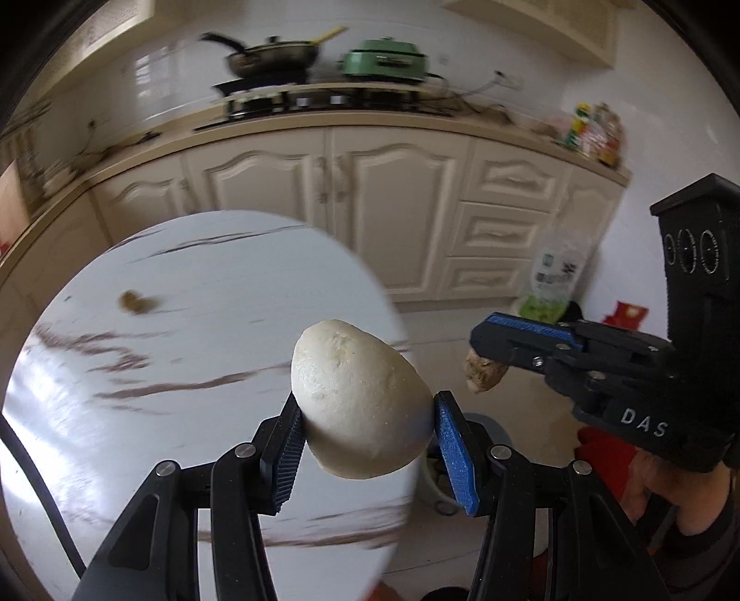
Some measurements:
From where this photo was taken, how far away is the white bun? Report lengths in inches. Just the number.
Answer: 4.0
